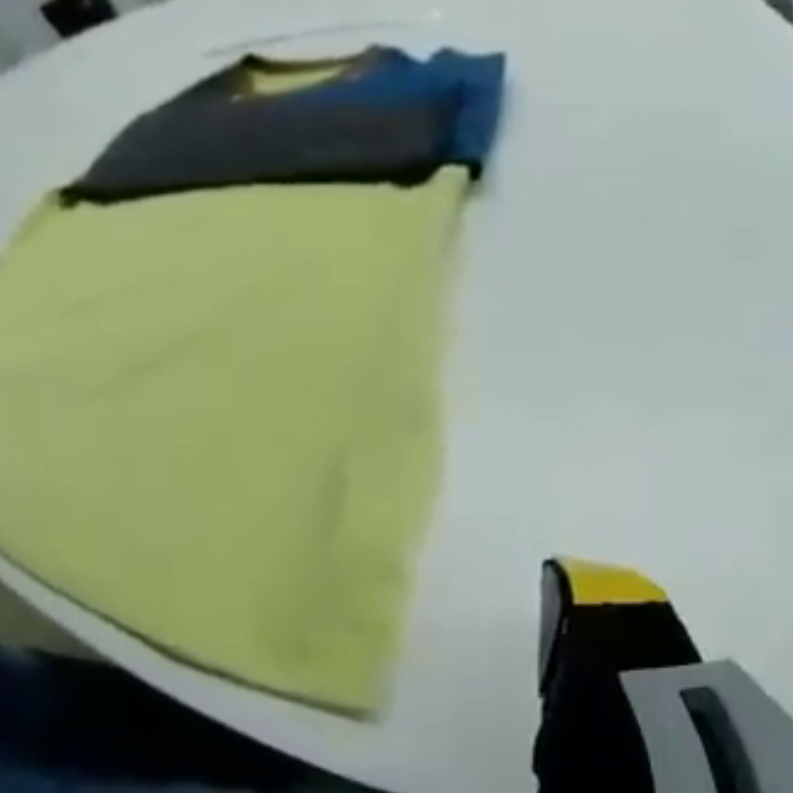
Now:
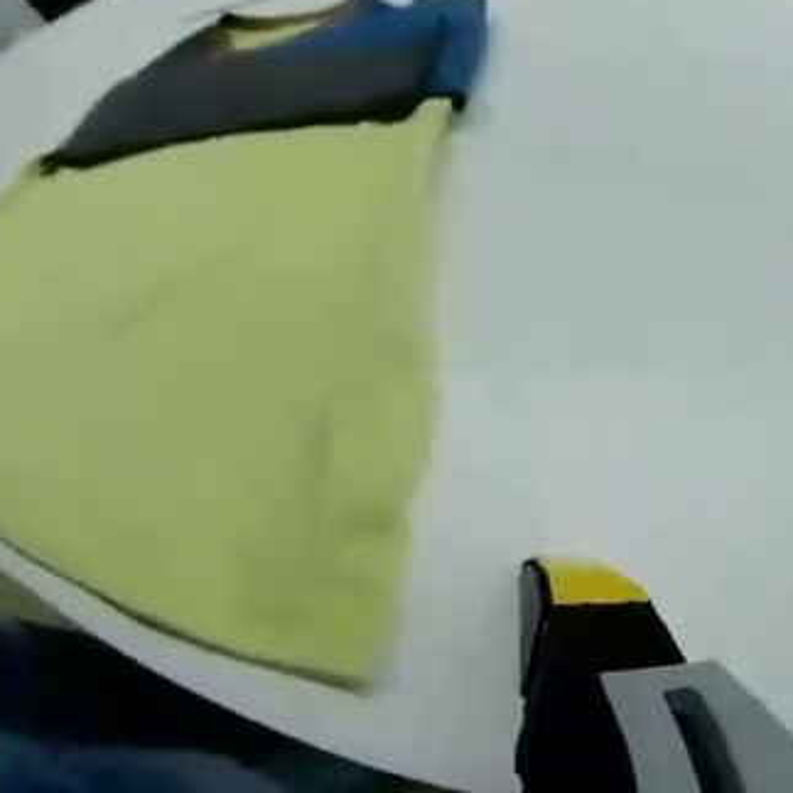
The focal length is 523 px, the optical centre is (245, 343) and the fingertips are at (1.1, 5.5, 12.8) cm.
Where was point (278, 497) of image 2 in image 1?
[294, 540]
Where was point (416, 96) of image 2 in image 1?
[434, 162]
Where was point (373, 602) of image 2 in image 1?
[381, 638]
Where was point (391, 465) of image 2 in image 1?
[401, 514]
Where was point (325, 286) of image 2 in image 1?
[342, 345]
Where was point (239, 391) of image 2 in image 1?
[257, 440]
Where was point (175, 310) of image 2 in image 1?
[196, 359]
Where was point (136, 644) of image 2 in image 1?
[157, 673]
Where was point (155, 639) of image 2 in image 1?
[175, 669]
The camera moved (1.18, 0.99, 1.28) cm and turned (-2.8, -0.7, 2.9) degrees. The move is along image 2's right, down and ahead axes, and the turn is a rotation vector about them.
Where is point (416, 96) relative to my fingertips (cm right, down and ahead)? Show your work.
Match in image 1: (434, 162)
Lens distortion: too large to triangulate
Depth by eye ≈ 23.7 cm
Right of the camera ≈ 8.8 cm
Down from the camera ≈ -12.7 cm
From the fingertips = (right, down, depth) - fingertips = (8.8, -12.7, 23.7) - (1.1, 5.5, 12.8) = (7.7, -18.2, 10.9) cm
Between the fingers? no
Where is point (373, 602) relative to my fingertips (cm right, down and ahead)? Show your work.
Match in image 1: (381, 638)
Lens distortion: too large to triangulate
Depth by eye ≈ 12.1 cm
Right of the camera ≈ 3.3 cm
Down from the camera ≈ 6.8 cm
From the fingertips = (right, down, depth) - fingertips = (3.3, 6.8, 12.1) - (1.1, 5.5, 12.8) = (2.2, 1.3, -0.7) cm
Between the fingers? maybe
